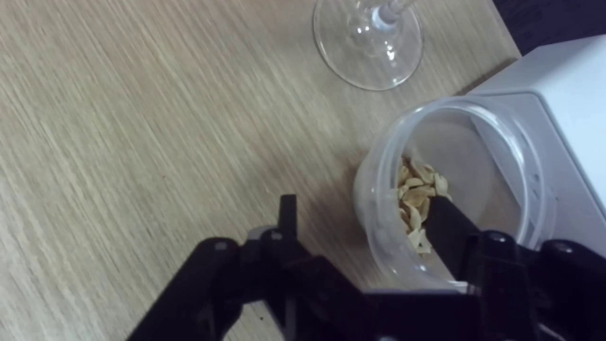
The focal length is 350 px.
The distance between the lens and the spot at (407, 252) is 14.5 centimeters.
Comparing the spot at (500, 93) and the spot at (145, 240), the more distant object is the spot at (500, 93).
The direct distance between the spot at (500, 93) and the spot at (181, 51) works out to 18.6 centimeters.
